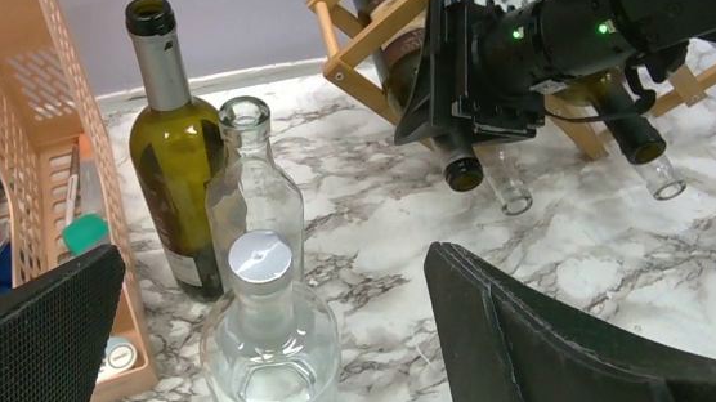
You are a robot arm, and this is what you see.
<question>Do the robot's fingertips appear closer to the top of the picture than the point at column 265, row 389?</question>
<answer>yes</answer>
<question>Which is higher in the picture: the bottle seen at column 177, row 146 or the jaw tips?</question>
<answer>the bottle seen at column 177, row 146</answer>
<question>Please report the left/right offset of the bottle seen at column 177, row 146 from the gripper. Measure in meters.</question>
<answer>0.077 m left</answer>
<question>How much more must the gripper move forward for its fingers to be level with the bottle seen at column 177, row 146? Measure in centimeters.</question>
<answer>18.8 cm</answer>
